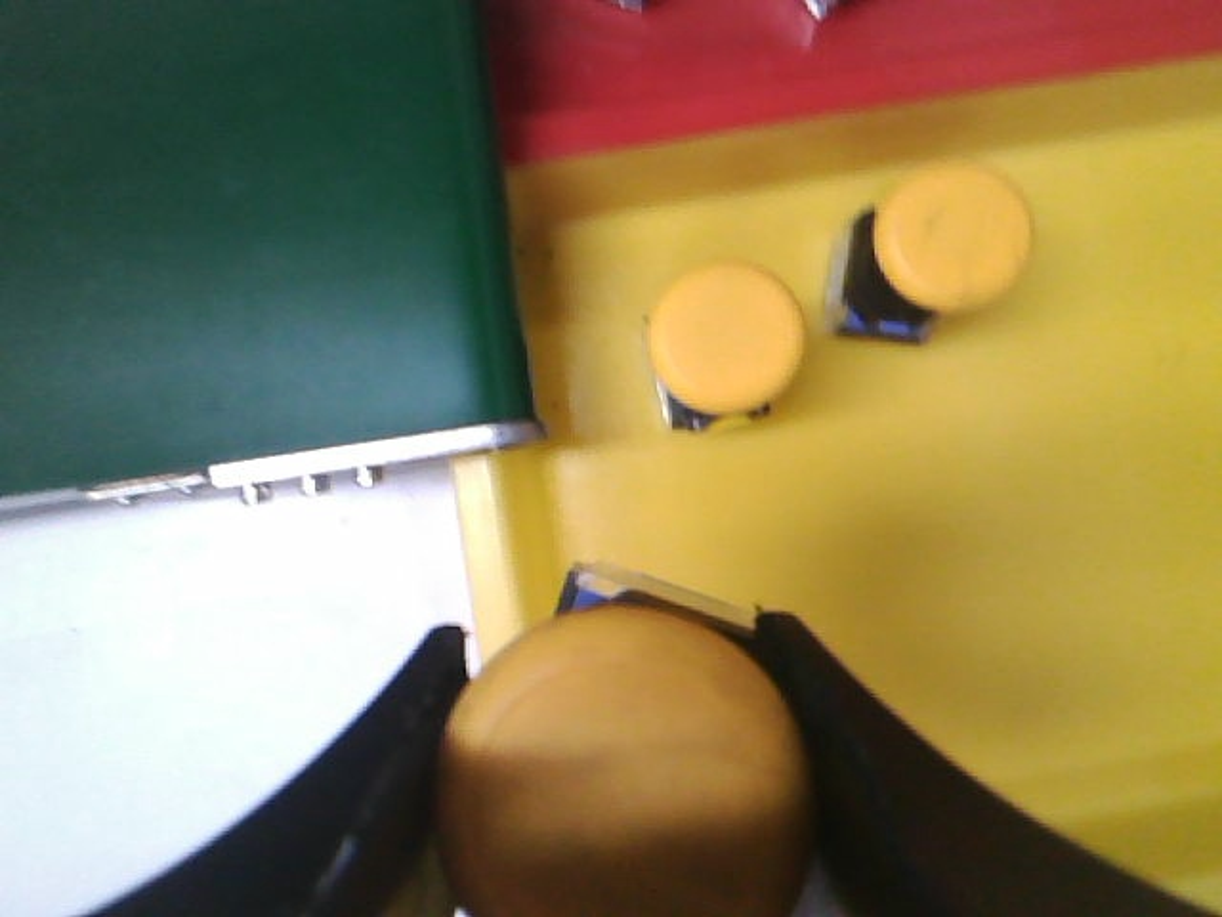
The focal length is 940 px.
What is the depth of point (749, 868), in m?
0.082
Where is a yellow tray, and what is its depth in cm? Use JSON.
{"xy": [982, 507], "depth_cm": 29.4}
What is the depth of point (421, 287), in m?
0.231
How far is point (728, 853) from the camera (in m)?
0.082
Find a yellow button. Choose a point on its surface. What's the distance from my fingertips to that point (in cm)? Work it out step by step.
Where the fingertips would meet: at (628, 694), depth: about 11.7 cm
Yellow button: at (728, 335), depth: about 22.3 cm
Ahead = object depth - fingertip depth = 22.3 - 11.7 = 10.6 cm
Right of the fingertips: about 2.6 cm
Down from the fingertips: about -5.6 cm
Distance = sqrt(ahead^2 + right^2 + down^2) = sqrt(10.6^2 + 2.6^2 + (-5.6)^2) = 12.3 cm
